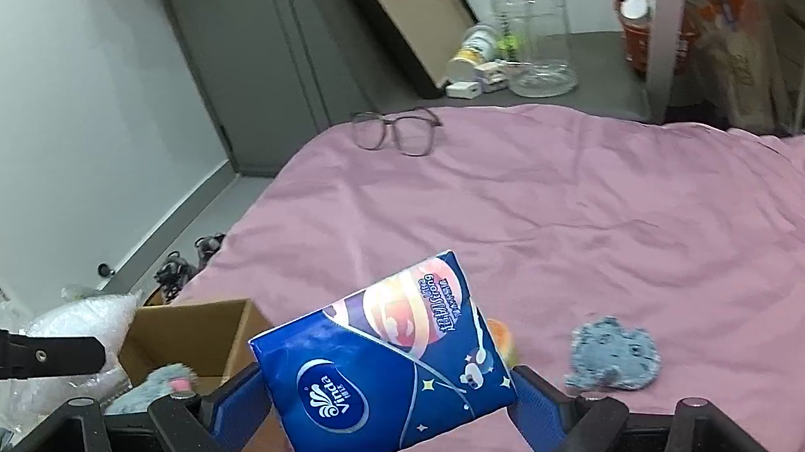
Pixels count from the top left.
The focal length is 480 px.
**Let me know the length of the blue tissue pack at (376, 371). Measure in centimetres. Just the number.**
6.4

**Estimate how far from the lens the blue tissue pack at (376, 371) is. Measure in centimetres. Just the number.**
12.5

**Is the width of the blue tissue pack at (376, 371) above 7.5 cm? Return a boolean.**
false

